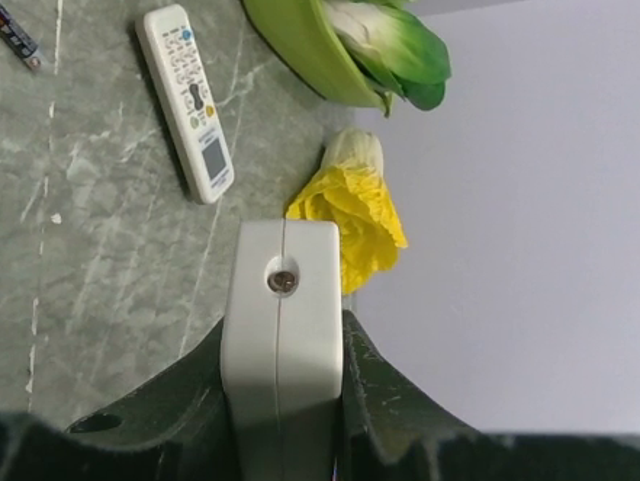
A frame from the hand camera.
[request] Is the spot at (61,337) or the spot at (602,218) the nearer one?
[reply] The spot at (61,337).
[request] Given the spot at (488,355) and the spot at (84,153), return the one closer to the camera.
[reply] The spot at (84,153).
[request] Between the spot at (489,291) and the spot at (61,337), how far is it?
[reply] 25.6 inches.
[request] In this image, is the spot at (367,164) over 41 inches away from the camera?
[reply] No.
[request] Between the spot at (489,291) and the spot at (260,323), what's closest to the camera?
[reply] The spot at (260,323).
